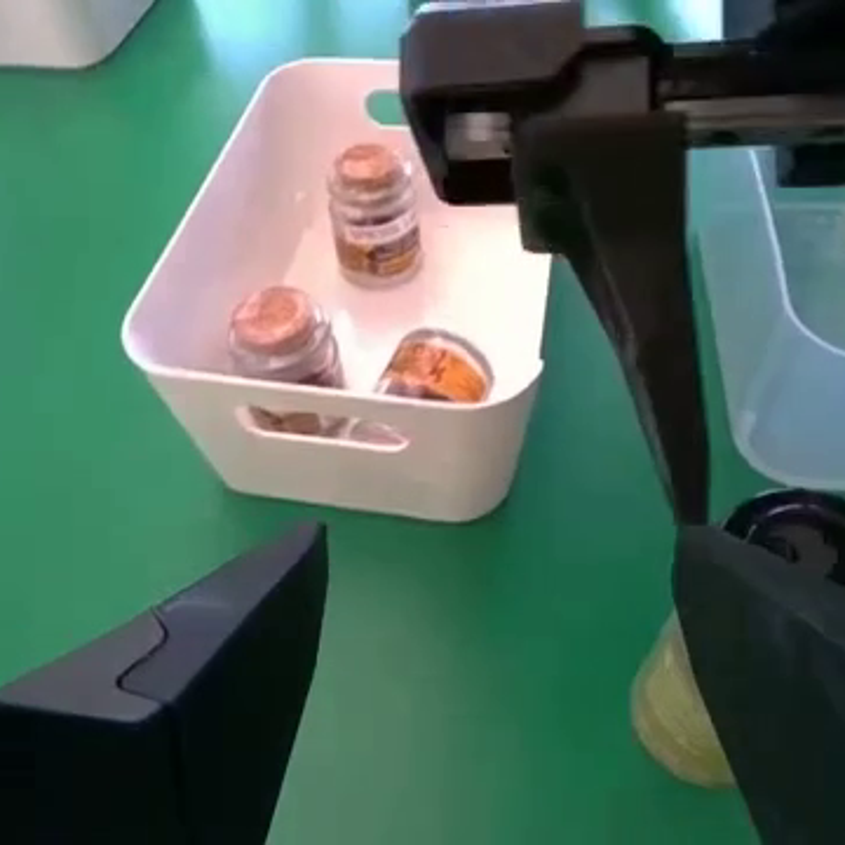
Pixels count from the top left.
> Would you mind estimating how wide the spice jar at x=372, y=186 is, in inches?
1.5 inches
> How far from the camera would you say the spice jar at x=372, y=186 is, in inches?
13.0 inches
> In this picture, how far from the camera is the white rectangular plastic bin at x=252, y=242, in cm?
33.4 centimetres
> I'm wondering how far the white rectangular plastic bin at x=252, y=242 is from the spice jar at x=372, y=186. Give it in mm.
58 millimetres
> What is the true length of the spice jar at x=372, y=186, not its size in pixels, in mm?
64 millimetres
